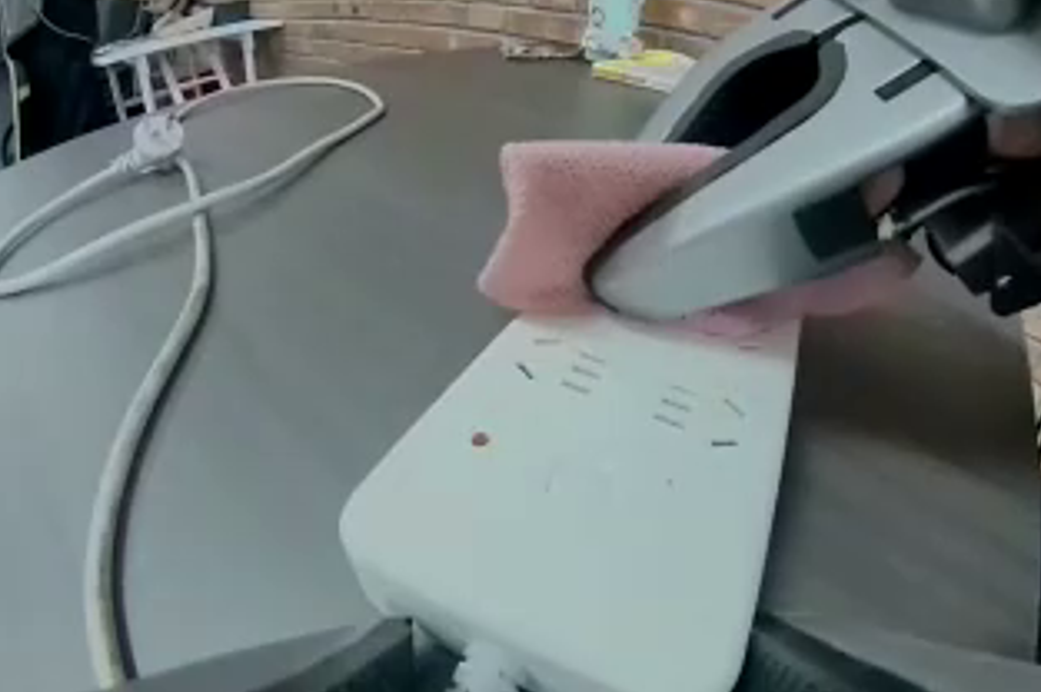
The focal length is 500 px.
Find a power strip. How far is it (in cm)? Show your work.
Pixel: (567, 520)
Edges: (374, 470), (767, 540)
Size in pixels = √((767 − 374)² + (540 − 470)²) = 399 px
Physical size ≈ 8.5 cm
Distance from the camera = focal length × physical size ÷ size in pixels = 500 × 8.5 ÷ 399 = 10.7 cm
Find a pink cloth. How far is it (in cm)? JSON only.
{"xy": [567, 194], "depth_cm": 12.1}
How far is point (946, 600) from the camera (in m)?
0.12
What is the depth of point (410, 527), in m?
0.09
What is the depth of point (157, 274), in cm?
19.9
